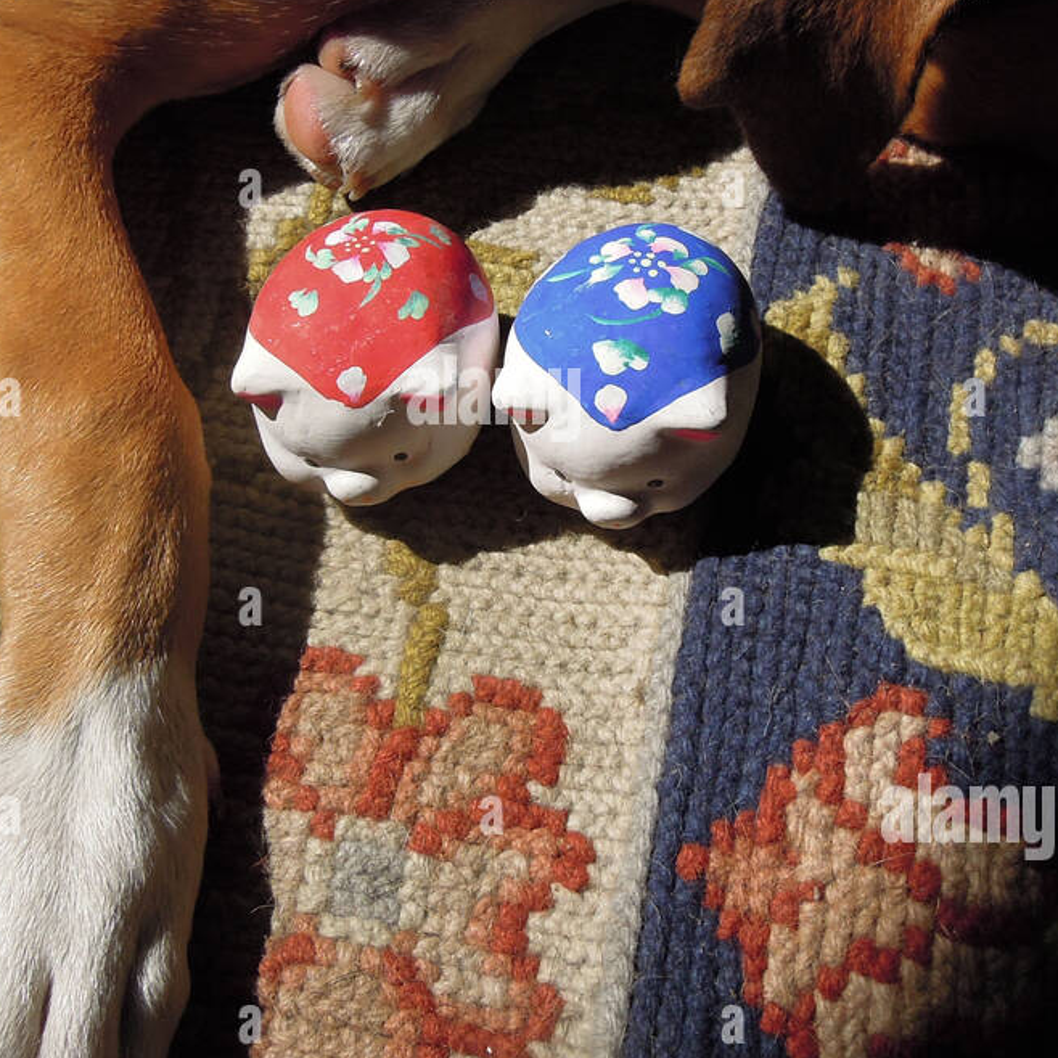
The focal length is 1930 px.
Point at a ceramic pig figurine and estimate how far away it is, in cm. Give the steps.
Location: (632, 372)
Endpoints: (584, 515), (680, 229)
Span in the image = sqrt((680 - 584)**2 + (515 - 229)**2) = 302 px
Physical span ~ 6.0 cm
Depth = focal length * physical span / span in the image = 1930 * 6.0 / 302 = 38.3 cm
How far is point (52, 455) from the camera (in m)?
0.385
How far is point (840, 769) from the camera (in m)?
0.394
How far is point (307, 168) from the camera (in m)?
0.458
